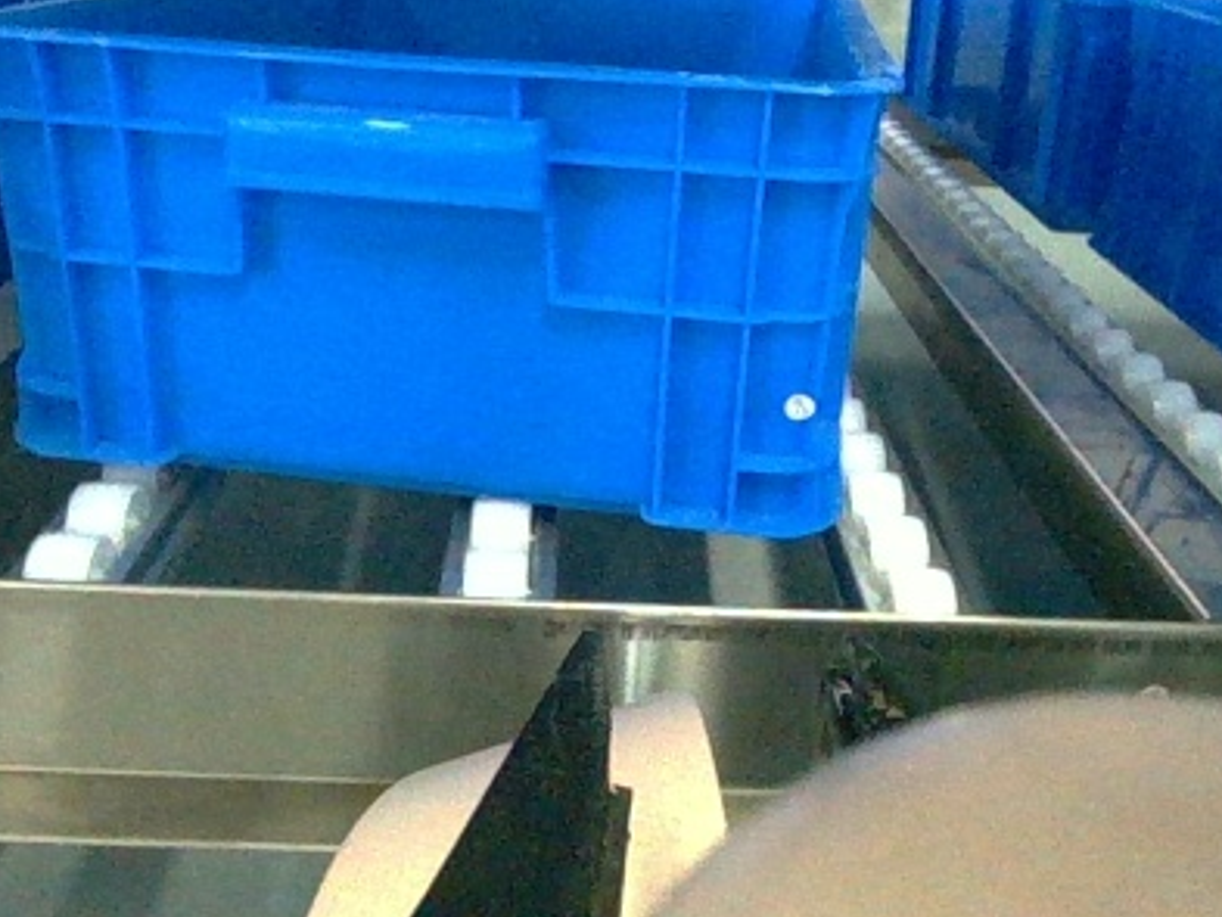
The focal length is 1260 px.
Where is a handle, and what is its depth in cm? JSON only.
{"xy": [284, 150], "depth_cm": 38.8}
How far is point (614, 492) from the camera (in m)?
0.45
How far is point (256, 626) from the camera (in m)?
0.36
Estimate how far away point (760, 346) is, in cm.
41.5
